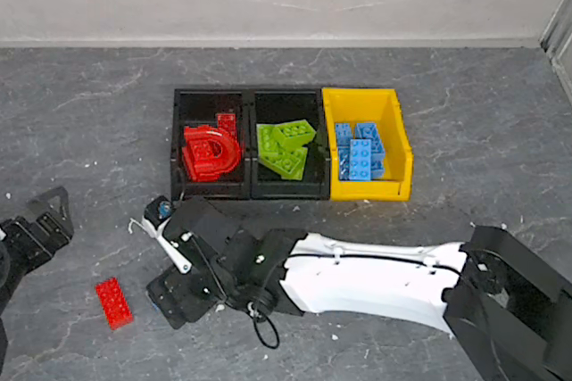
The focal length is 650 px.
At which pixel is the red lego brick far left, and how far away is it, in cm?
(115, 305), 89.4 cm
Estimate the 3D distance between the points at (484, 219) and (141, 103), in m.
0.59
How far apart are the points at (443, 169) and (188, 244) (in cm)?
54.8
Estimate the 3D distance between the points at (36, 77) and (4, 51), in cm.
9.9
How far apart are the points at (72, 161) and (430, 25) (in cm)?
71.3
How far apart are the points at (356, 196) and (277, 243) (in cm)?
36.8
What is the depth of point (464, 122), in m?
1.12
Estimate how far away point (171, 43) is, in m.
1.25
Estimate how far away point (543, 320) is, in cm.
50.8
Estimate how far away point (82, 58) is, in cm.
121.6
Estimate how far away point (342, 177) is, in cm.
100.2
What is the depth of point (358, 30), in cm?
125.1
